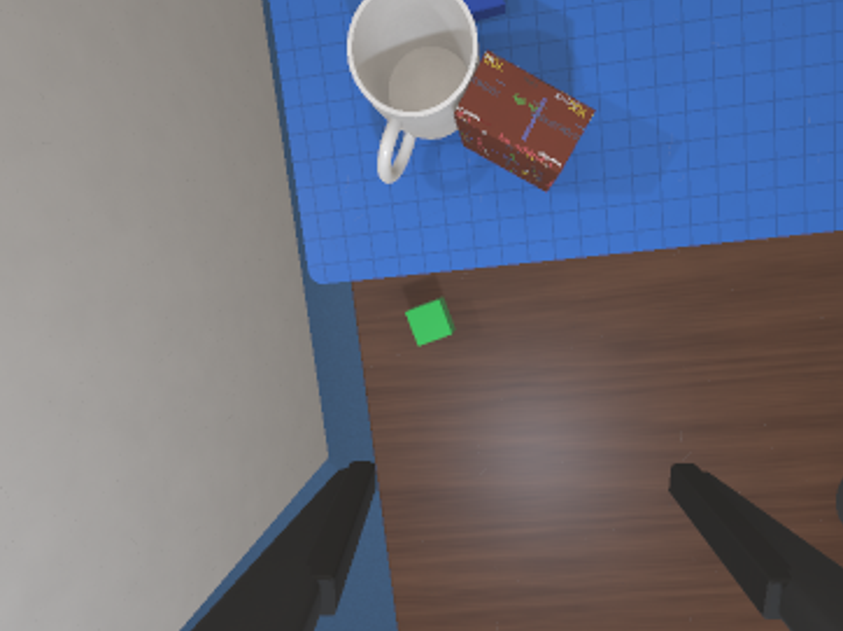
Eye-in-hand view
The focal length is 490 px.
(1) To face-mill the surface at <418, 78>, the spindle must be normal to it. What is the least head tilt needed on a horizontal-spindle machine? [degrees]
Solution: 90 degrees
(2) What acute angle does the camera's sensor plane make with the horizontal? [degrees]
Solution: 11 degrees
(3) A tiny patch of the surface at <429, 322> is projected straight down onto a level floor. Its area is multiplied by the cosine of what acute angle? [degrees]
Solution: 1 degree
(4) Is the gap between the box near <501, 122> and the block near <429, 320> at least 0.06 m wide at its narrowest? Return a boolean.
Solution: True
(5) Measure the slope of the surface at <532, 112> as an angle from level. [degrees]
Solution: 0 degrees
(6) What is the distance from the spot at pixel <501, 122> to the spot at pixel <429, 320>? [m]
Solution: 0.17 m
